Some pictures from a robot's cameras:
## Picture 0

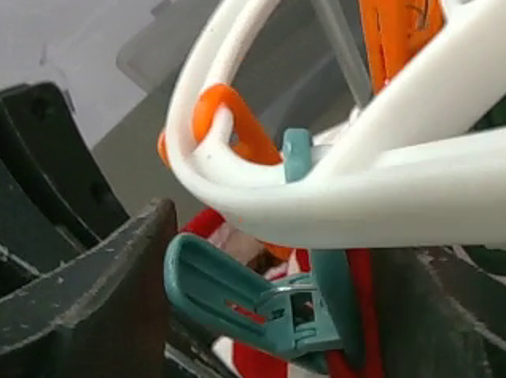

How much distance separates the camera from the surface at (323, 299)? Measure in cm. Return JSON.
{"result_cm": 14.1}
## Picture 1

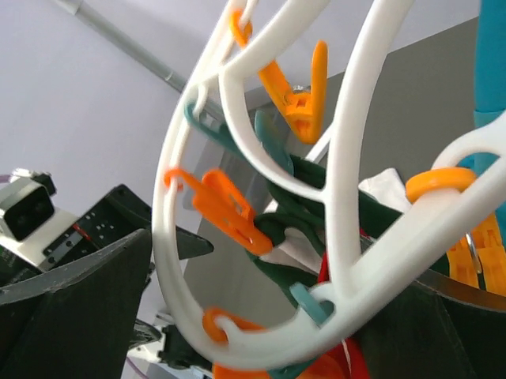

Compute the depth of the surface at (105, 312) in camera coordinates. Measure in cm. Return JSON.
{"result_cm": 10.0}
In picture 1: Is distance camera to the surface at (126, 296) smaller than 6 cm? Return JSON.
{"result": false}
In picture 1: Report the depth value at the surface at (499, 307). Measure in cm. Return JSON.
{"result_cm": 6.4}
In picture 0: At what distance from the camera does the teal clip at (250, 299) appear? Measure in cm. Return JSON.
{"result_cm": 14.7}
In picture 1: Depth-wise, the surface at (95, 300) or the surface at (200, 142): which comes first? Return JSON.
{"result": "surface at (95, 300)"}
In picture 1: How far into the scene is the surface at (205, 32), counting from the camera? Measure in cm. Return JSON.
{"result_cm": 88.1}
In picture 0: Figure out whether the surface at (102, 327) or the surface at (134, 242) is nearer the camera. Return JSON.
{"result": "surface at (102, 327)"}
